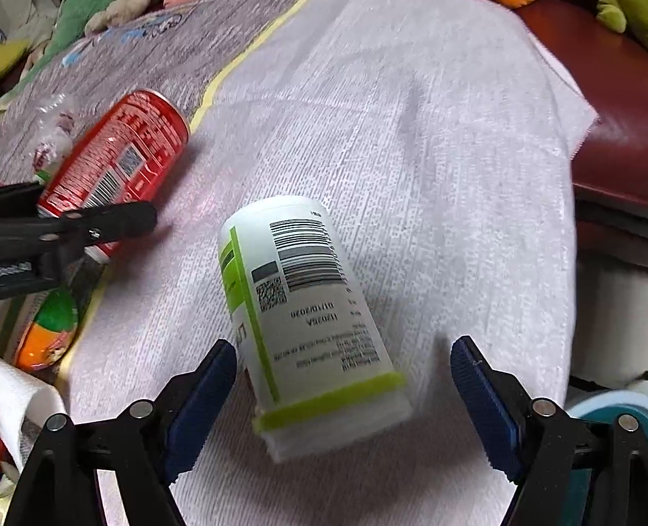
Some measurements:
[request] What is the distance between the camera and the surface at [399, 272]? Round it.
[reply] Around 6 inches.
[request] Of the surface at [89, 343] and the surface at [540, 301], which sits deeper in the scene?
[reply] The surface at [89, 343].
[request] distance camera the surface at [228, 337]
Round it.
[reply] Around 6 inches.
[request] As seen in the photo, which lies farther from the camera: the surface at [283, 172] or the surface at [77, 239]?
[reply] The surface at [283, 172].
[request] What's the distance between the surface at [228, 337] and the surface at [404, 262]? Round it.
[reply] Around 3 inches.
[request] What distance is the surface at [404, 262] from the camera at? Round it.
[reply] Around 6 inches.
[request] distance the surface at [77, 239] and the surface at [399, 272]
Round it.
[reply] Around 6 inches.
